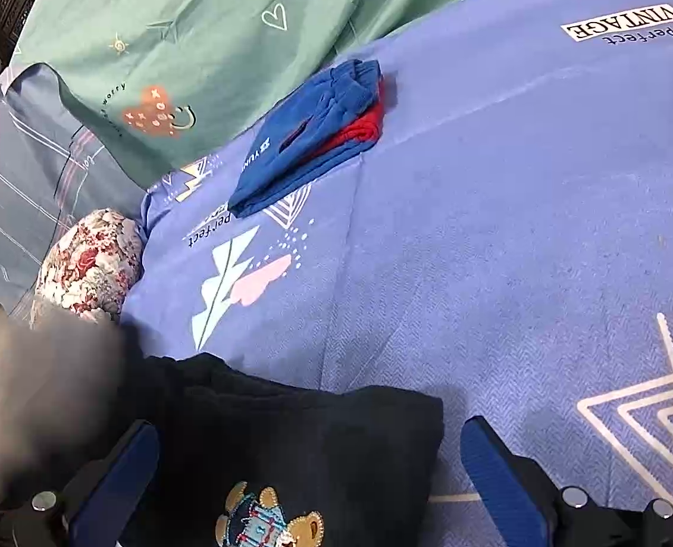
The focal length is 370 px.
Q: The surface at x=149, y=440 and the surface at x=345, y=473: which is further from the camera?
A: Farther: the surface at x=345, y=473
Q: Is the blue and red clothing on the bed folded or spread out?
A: Folded
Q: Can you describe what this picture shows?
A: Two gripper jaws are near a dark cloth item with a teddy bear design on a bed with a patterned purple-blue sheet, with a blue and red cloth bundle and other fabrics further back.
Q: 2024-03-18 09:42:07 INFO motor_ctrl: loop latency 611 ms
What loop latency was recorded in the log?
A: 611 ms
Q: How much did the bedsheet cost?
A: Can't tell from the photo
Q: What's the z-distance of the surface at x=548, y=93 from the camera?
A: 24.9 cm or so.
